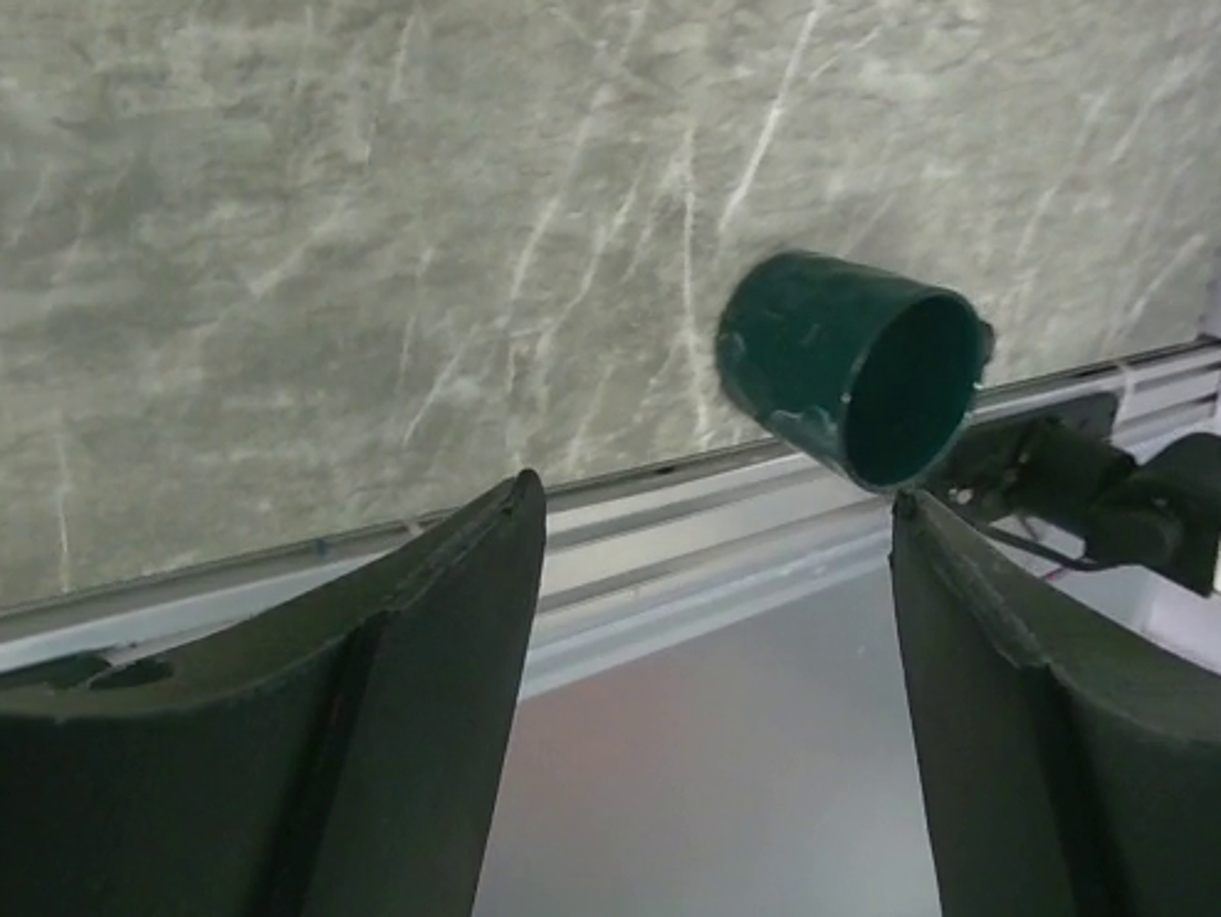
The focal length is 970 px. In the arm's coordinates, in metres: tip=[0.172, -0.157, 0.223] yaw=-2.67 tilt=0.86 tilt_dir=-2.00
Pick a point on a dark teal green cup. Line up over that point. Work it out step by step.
Dark teal green cup: at (853, 359)
Going straight down, the gripper lands at: (273, 245)
Offset right in the picture ≈ 0.176 m
Offset up in the picture ≈ -0.057 m
Picture right, in the arm's axes = (cos(yaw), sin(yaw)) = (cos(-2.67), sin(-2.67)) = (-0.891, -0.454)
Picture up, in the arm's axes = (-sin(yaw), cos(yaw)) = (0.454, -0.891)
Move = offset right × picture right + offset up × picture up = 0.176 × (-0.891, -0.454) + (-0.057) × (0.454, -0.891) = (-0.183, -0.029) m
Goal = tip + move = (0.172, -0.157) + (-0.183, -0.029) = (-0.011, -0.186) m
Distance to move = √((-0.183)² + (-0.029)²) = 0.185 m
Lined up before the move (within 0.02 m)? 0.185 ≥ 0.02, so no
